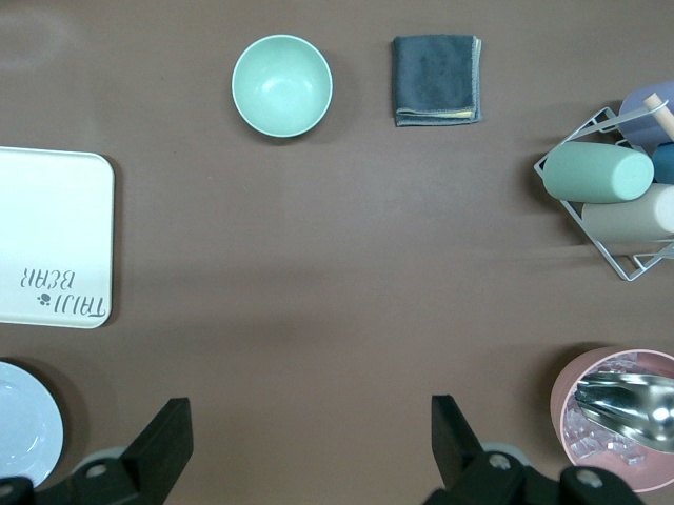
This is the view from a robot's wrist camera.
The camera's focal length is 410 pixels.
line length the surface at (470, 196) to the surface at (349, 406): 37cm
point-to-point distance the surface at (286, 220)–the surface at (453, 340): 31cm
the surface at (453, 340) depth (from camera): 62cm
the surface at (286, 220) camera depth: 61cm
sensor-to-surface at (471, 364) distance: 62cm
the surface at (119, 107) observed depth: 60cm
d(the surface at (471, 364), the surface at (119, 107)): 66cm
